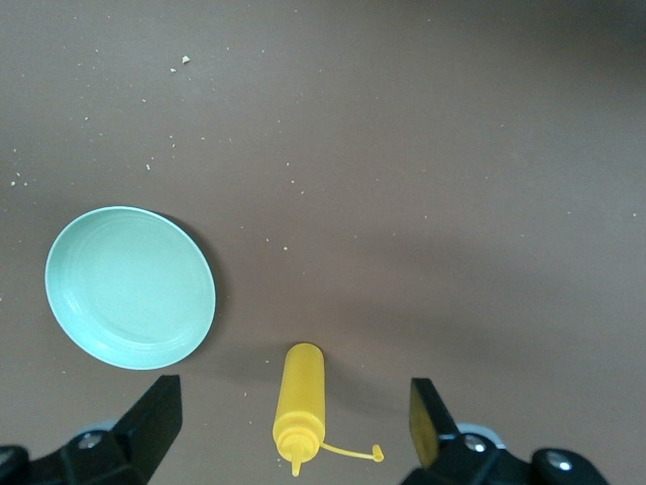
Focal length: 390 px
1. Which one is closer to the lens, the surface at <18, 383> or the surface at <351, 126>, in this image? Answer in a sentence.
The surface at <351, 126> is closest.
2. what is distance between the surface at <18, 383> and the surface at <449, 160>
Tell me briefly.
Roughly 61.1 cm in a straight line.
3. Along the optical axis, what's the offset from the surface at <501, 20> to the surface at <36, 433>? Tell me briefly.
Just about 13.5 cm.
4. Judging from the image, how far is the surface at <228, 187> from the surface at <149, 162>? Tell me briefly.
Best guess: 9.2 cm.
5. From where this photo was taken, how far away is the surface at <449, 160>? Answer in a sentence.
The depth is 42.6 cm.
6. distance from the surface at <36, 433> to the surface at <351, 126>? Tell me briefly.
roughly 58.0 cm
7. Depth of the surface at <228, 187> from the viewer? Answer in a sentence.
The surface at <228, 187> sits about 44.0 cm away.
